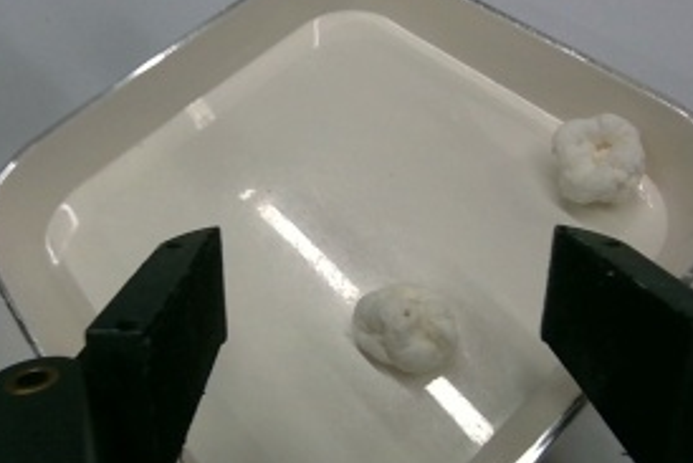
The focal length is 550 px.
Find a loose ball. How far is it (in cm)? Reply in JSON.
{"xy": [408, 327], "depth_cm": 11.7}
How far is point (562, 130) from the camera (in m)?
0.138
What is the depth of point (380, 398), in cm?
12.2
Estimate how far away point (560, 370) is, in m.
0.118
